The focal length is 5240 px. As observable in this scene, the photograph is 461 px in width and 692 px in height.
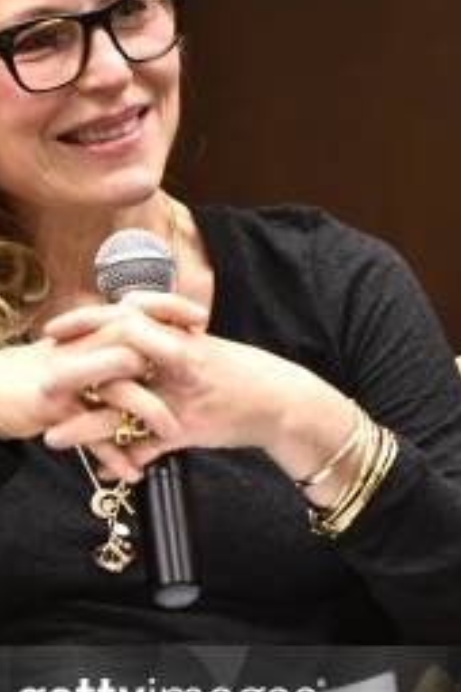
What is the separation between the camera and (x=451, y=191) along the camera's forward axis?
692 centimetres

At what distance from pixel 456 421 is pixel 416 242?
6.90ft

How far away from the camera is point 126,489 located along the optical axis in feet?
16.0

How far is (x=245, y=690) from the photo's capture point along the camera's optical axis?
4.70 metres

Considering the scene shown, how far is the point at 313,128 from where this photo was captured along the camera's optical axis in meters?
6.82

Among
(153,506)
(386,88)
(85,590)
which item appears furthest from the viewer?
(386,88)

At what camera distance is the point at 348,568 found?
486 centimetres

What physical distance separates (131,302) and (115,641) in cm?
51

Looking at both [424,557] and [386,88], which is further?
[386,88]

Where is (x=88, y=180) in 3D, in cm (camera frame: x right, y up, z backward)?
(-13, 16, -493)

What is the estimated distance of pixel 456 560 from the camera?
448 cm

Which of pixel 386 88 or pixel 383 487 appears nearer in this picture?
pixel 383 487

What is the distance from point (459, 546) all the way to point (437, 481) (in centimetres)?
6

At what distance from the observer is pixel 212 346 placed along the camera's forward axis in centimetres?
441

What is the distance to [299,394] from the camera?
4413 millimetres

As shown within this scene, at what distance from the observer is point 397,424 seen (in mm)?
4860

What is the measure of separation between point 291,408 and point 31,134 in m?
0.64

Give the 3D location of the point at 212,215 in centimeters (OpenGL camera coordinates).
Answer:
(-2, 13, -521)

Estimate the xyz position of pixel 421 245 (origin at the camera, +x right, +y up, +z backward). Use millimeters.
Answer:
(254, 133, -6969)

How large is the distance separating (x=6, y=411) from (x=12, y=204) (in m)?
0.78

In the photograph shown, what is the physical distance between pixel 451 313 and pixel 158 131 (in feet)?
6.88

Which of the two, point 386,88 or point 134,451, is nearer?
point 134,451

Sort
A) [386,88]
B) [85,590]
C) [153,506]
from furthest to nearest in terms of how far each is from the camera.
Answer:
[386,88], [85,590], [153,506]
